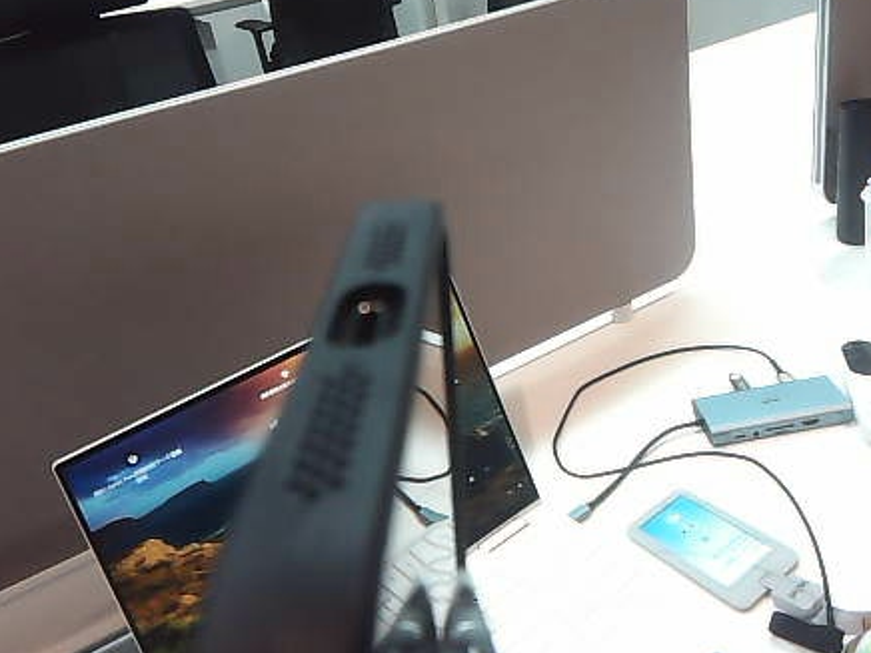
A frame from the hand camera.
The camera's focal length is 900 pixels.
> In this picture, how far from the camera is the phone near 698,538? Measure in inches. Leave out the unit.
26.1
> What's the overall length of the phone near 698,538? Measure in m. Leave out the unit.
0.095
